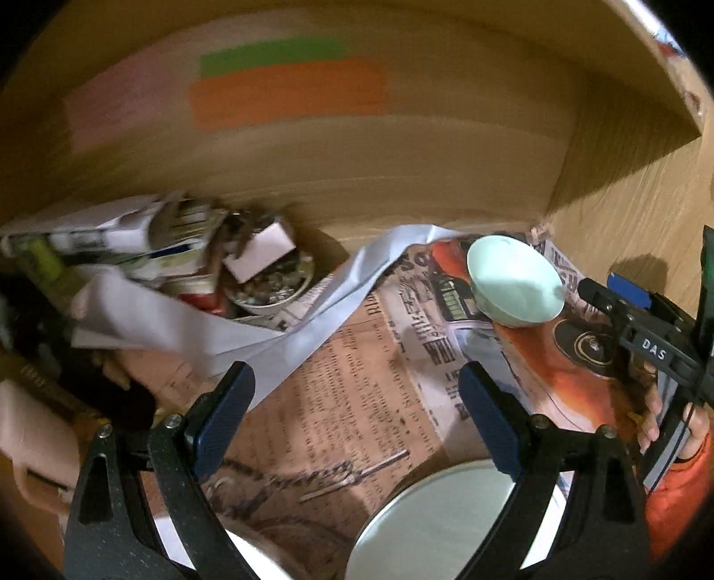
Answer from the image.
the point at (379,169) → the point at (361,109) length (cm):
7.8
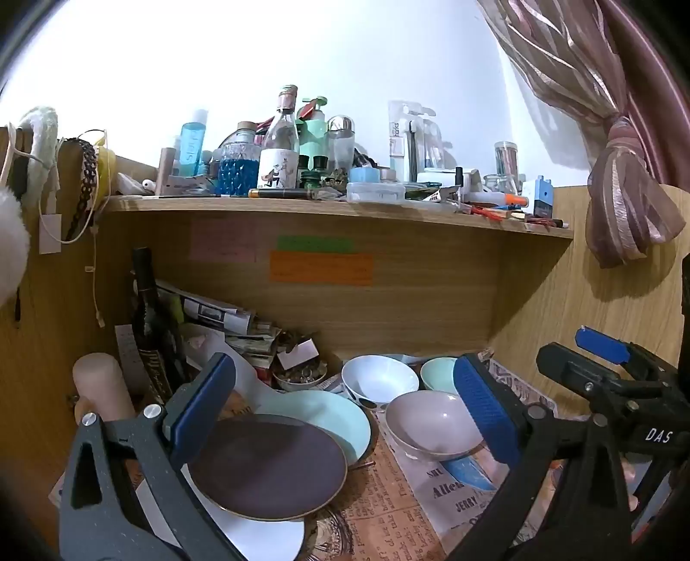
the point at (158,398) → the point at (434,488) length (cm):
39.9
